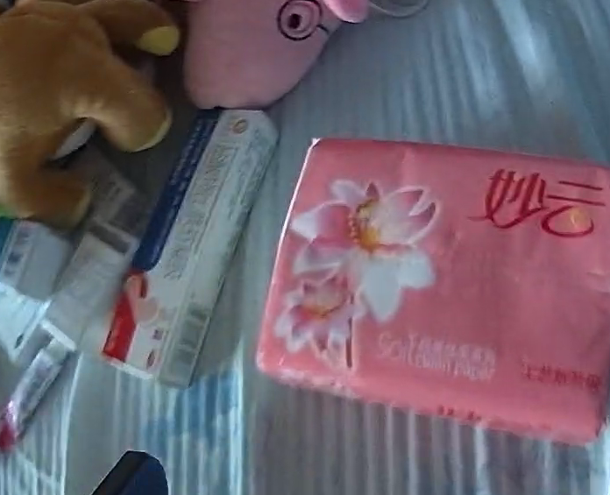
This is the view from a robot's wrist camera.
Looking through the camera, the pink pig plush at (270, 7) is about 236 mm away.
Looking through the camera, the surface at (131, 130) is about 240 mm away.
Looking through the camera, the brown plush at (49, 95) is about 211 mm away.
Looking through the camera, the pink tissue pack at (452, 287) is about 156 mm away.
Looking through the camera, the surface at (266, 367) is about 177 mm away.
Looking through the camera, the surface at (41, 377) is about 266 mm away.
